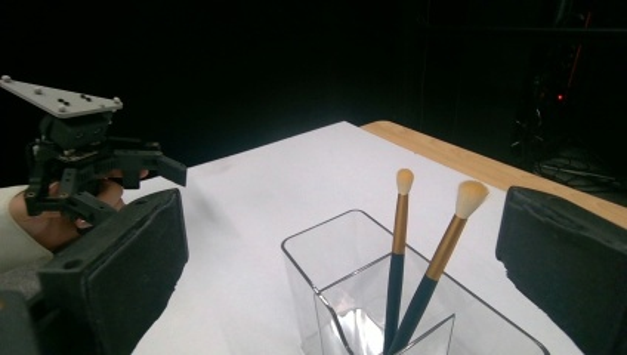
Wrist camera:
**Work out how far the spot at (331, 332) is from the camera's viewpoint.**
16.2 cm

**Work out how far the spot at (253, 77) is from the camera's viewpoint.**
88.8 cm

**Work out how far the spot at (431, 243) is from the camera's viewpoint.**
32.7 cm

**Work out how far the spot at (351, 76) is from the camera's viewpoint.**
109.8 cm

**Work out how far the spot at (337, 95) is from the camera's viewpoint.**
108.0 cm

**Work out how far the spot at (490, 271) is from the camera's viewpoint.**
28.8 cm

